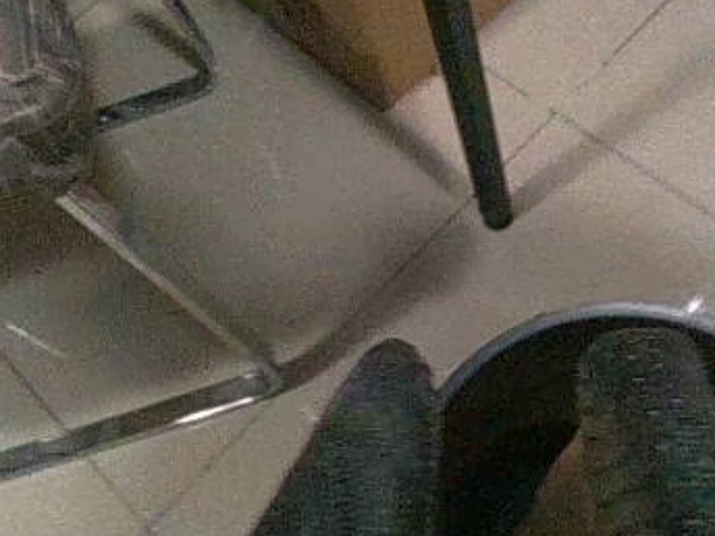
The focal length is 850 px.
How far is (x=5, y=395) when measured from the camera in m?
0.81

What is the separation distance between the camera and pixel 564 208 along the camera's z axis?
2.508ft

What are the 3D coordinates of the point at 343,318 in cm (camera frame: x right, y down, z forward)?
(-1.1, 4.6, 76.8)

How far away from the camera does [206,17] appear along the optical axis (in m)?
0.95

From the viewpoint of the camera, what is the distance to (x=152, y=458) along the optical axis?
2.438ft

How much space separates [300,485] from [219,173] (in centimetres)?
81.1

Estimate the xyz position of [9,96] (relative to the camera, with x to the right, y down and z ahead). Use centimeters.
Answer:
(-15.4, -7.6, 39.9)

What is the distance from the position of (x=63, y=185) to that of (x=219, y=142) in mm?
464

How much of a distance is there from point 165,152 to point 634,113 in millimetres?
467

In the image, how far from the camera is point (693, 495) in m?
0.07

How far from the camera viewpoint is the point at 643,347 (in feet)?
0.30

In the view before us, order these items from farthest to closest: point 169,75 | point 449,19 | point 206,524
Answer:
point 169,75 > point 206,524 > point 449,19

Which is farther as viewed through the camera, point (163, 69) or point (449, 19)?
point (163, 69)

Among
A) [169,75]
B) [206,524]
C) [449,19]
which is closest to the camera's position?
[449,19]

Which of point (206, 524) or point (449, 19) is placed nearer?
point (449, 19)

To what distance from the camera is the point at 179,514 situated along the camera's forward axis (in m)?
0.72

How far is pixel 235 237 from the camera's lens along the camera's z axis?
83.3 centimetres

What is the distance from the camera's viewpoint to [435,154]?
2.687ft

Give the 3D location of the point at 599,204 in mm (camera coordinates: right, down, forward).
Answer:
(220, -58, 758)

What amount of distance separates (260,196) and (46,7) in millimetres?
411

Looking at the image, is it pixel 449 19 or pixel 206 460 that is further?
pixel 206 460

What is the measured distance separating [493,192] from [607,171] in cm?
12.9

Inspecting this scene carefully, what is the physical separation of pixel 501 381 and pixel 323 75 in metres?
0.48
